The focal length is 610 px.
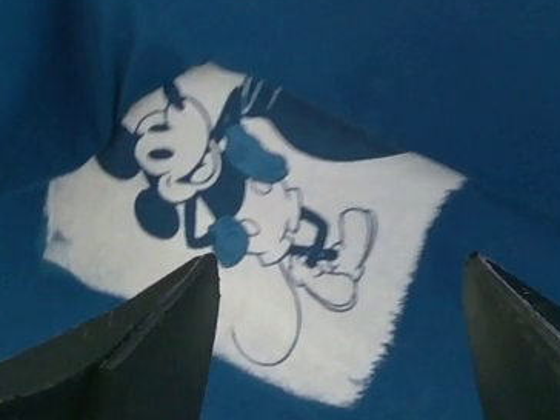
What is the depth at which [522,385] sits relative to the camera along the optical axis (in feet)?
0.322

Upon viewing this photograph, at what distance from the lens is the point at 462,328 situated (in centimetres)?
24.0

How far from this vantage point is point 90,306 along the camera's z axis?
1.073ft

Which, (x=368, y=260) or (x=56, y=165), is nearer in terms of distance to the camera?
(x=368, y=260)

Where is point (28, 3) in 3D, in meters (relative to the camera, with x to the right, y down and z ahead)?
(-0.098, -0.081, 0.245)

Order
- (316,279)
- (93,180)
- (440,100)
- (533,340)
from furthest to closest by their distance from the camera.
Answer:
(93,180), (316,279), (440,100), (533,340)

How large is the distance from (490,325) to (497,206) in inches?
4.33

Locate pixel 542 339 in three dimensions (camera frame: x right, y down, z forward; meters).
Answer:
(0.040, 0.020, 0.089)

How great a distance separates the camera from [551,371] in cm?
8.4

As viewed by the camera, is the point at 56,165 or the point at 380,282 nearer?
the point at 380,282

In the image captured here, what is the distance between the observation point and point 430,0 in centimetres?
20.9

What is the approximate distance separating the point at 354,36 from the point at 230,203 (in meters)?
0.094

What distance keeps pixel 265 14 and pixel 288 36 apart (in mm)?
13

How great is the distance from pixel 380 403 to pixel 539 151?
132 millimetres

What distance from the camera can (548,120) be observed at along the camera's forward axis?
20.1 centimetres

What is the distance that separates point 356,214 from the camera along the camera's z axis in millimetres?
248

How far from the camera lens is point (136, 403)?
3.73 inches

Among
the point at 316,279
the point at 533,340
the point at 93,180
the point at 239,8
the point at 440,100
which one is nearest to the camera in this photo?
the point at 533,340

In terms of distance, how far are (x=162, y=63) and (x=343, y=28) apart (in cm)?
8.2

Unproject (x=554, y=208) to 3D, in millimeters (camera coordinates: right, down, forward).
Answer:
(99, -1, 209)

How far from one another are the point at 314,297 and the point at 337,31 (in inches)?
4.50

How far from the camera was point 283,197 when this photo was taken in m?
0.260

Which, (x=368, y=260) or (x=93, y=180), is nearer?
(x=368, y=260)
